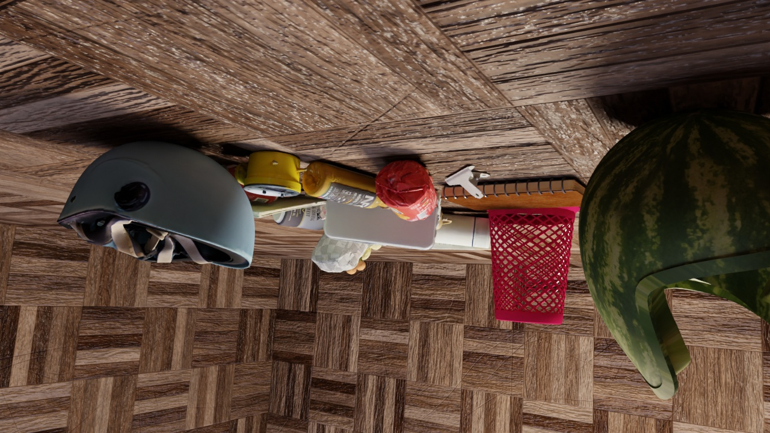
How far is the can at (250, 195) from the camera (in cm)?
89.3
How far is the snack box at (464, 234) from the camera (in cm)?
130.0
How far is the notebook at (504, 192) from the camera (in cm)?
93.4
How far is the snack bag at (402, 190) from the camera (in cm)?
82.4
